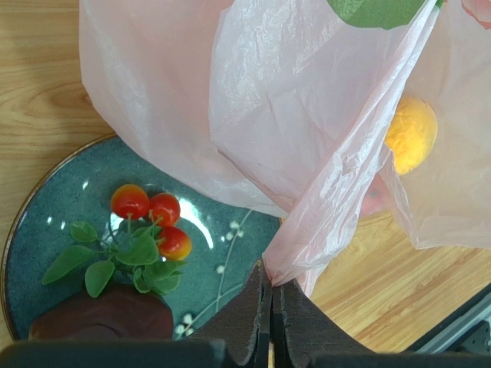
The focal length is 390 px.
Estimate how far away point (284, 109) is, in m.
0.149
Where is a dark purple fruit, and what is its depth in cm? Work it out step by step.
Position in the image: (104, 315)
Edge pixels: (47, 311), (171, 311)
Size in pixels = 171 - 47 = 124 px
True size ≈ 7.2 cm
Depth = focal length · true size / size in pixels = 390 · 7.2 / 124 = 22.6 cm
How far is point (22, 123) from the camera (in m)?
0.253
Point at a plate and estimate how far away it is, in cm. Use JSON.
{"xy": [55, 204], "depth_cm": 25.1}
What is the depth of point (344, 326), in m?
0.453
